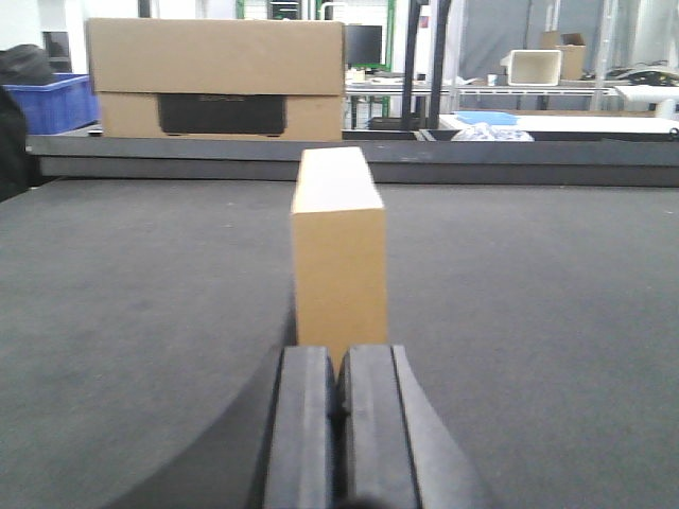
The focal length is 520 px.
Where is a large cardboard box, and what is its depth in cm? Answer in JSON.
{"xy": [216, 81], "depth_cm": 94.1}
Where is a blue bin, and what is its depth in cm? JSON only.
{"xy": [54, 101], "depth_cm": 170.5}
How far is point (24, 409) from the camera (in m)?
0.36
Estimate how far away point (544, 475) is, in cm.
30.6
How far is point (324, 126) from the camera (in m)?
0.98
